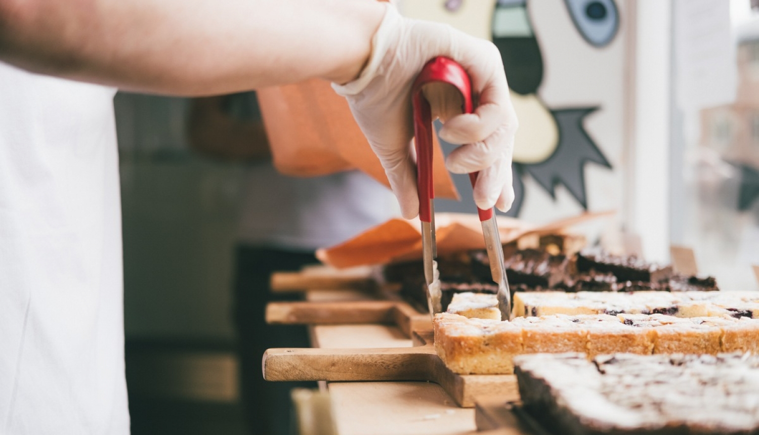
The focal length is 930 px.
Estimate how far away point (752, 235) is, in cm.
108.8
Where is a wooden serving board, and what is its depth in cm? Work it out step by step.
Location: (385, 370)
Opposite edges: (265, 356), (515, 383)
Apparent size = sqrt((515 - 265)**2 + (383 - 356)**2) = 251 px
True size ~ 20.2 cm
Depth = focal length * true size / apparent size = 930 * 20.2 / 251 = 74.8 cm
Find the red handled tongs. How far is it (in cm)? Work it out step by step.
Location: (427, 190)
Opposite edges: (429, 60), (502, 318)
Apparent size = sqrt((502 - 429)**2 + (318 - 60)**2) = 268 px
True size ~ 21.6 cm
Depth = focal length * true size / apparent size = 930 * 21.6 / 268 = 75.0 cm
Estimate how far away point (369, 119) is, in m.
0.760
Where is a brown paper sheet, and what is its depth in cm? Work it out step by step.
Location: (446, 238)
Opposite edges: (317, 254), (613, 213)
Apparent size = sqrt((613 - 317)**2 + (254 - 213)**2) = 299 px
True size ~ 35.3 cm
Depth = focal length * true size / apparent size = 930 * 35.3 / 299 = 109.8 cm
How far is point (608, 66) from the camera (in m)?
1.318
